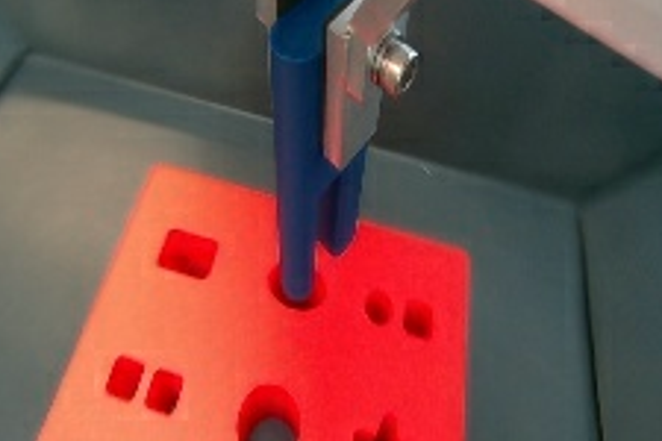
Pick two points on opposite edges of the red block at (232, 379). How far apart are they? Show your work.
Real span ≈ 23.2 cm
Endpoints: (65, 375), (462, 386)
Apparent span = √((462 − 65)² + (386 − 375)²) = 397 px
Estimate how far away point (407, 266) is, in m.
0.305
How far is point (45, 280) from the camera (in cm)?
34.6
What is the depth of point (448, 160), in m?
0.402
